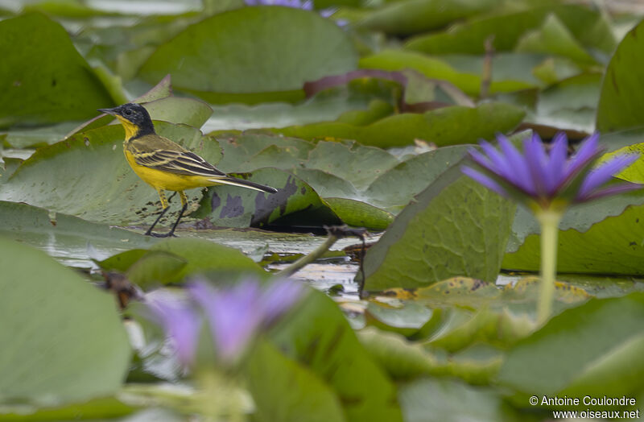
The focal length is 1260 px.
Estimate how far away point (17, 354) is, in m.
0.98
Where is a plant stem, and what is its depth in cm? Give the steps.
Location: (547, 261)
Opposite edges: (543, 323), (551, 209)
Apparent span = √((551 − 543)² + (323 − 209)²) = 114 px
Actual span ≈ 8.7 cm
Depth = focal length × actual span / apparent span = 1260 × 8.7 / 114 = 96.2 cm
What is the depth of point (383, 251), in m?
1.24
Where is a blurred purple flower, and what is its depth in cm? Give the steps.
Location: (547, 171)
Opposite edges: (464, 167), (641, 185)
Apparent span = √((641 − 464)² + (185 − 167)²) = 178 px
Actual span ≈ 13.6 cm
Depth = focal length × actual span / apparent span = 1260 × 13.6 / 178 = 96.3 cm
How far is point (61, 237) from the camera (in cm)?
130.6
